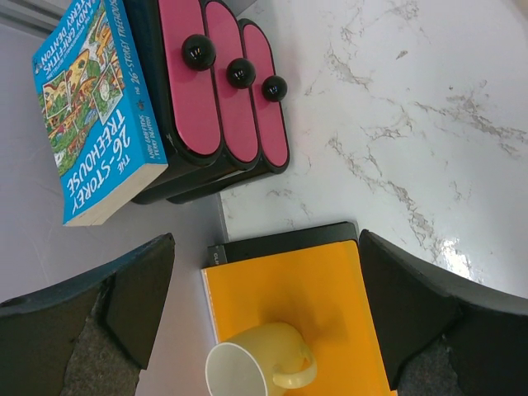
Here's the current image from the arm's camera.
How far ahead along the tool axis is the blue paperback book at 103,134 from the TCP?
The blue paperback book at 103,134 is 14 cm ahead.
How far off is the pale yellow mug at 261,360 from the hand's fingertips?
21 cm away.
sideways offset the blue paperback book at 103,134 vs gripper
Estimate: 14 cm to the left.
